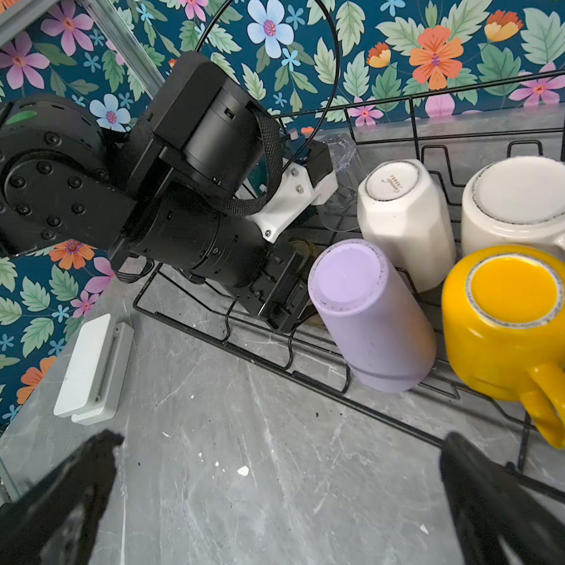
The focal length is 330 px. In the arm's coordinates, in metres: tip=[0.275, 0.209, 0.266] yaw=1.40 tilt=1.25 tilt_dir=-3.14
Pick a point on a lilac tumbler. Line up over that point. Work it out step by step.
Lilac tumbler: at (379, 327)
Going straight down, the gripper lands at: (419, 533)
Error right in the image ≈ 0.023 m, ignoring height (the point only appears left of the landing spot because of the viewpoint)
Error up in the image ≈ 0.099 m
Image right, in the arm's axes = (cos(yaw), sin(yaw)) = (cos(1.40), sin(1.40)) = (0.170, 0.985)
Image up, in the arm's axes = (-sin(yaw), cos(yaw)) = (-0.985, 0.170)
Move = error right × image right + error up × image up = 0.023 × (0.170, 0.985) + 0.099 × (-0.985, 0.170) = (-0.094, 0.039) m
New position = tip + move = (0.275, 0.209) + (-0.094, 0.039) = (0.181, 0.248) m
Length of the move = √((-0.094)² + 0.039²) = 0.102 m
Lined up before the move (within 0.02 m)? 0.102 ≥ 0.02, so no
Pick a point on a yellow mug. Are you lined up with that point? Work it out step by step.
Yellow mug: at (516, 301)
Going straight down, the gripper lands at: (419, 533)
Error right in the image ≈ 0.107 m
Error up in the image ≈ 0.093 m
Image right, in the arm's axes = (cos(yaw), sin(yaw)) = (cos(1.40), sin(1.40)) = (0.170, 0.985)
Image up, in the arm's axes = (-sin(yaw), cos(yaw)) = (-0.985, 0.170)
Move = error right × image right + error up × image up = 0.107 × (0.170, 0.985) + 0.093 × (-0.985, 0.170) = (-0.073, 0.121) m
New position = tip + move = (0.275, 0.209) + (-0.073, 0.121) = (0.202, 0.330) m
Length of the move = √((-0.073)² + 0.121²) = 0.141 m
Lined up (within 0.02 m)? 0.141 ≥ 0.02, so no
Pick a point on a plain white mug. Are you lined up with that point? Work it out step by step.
Plain white mug: at (526, 196)
Going straight down, the gripper lands at: (419, 533)
Error right in the image ≈ 0.153 m
Error up in the image ≈ 0.181 m
Image right, in the arm's axes = (cos(yaw), sin(yaw)) = (cos(1.40), sin(1.40)) = (0.170, 0.985)
Image up, in the arm's axes = (-sin(yaw), cos(yaw)) = (-0.985, 0.170)
Move = error right × image right + error up × image up = 0.153 × (0.170, 0.985) + 0.181 × (-0.985, 0.170) = (-0.152, 0.181) m
New position = tip + move = (0.275, 0.209) + (-0.152, 0.181) = (0.123, 0.390) m
Length of the move = √((-0.152)² + 0.181²) = 0.236 m
Lined up (within 0.02 m)? 0.236 ≥ 0.02, so no
